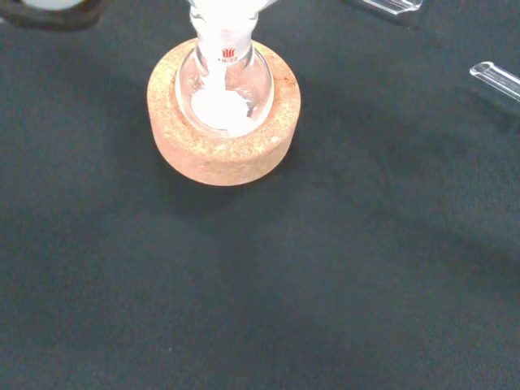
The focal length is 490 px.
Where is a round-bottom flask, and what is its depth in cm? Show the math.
Location: (224, 85)
Opposite edges: (180, 68), (272, 79)
Size in pixels = √((272 − 180)² + (79 − 68)²) = 93 px
Actual size ≈ 4.6 cm
Depth = focal length × actual size / size in pixels = 490 × 4.6 / 93 = 24.2 cm
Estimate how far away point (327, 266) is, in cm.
25.4
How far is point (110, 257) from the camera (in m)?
0.243
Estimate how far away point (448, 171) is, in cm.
28.6
